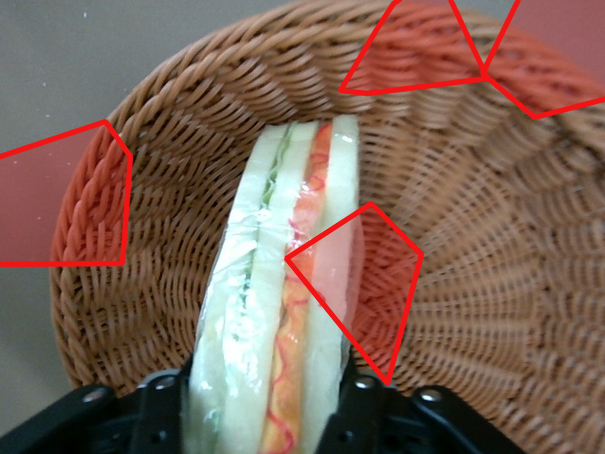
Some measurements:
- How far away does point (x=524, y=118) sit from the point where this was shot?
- ~0.149 meters
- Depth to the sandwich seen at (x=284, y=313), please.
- ~0.118 meters
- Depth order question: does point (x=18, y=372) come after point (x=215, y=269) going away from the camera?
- yes
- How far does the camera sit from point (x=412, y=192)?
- ~0.189 meters
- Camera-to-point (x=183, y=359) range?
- ~0.230 meters
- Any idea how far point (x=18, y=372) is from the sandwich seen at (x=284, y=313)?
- ~0.265 meters
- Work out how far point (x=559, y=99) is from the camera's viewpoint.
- ~0.135 meters
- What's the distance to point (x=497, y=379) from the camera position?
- ~0.207 meters
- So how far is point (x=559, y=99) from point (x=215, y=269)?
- ~0.140 meters
